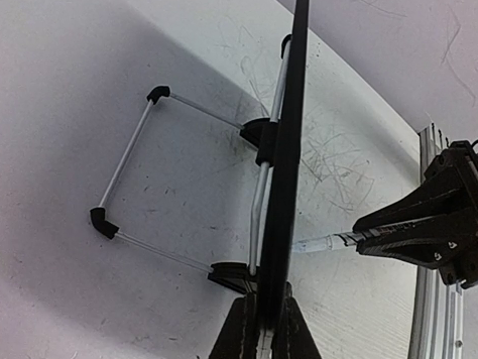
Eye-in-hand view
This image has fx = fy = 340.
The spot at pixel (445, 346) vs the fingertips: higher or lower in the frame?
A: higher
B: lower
B

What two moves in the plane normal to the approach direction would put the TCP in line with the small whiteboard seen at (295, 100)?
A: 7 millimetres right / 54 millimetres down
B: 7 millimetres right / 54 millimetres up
B

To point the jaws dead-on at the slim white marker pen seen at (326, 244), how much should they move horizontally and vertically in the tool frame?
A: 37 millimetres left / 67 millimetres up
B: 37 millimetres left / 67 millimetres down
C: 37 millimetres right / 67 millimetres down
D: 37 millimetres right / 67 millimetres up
C

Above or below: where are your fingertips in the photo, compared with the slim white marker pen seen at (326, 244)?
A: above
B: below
B

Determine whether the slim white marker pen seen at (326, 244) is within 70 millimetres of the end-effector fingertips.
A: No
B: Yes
A

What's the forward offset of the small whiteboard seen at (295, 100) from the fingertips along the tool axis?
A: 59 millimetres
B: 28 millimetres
B

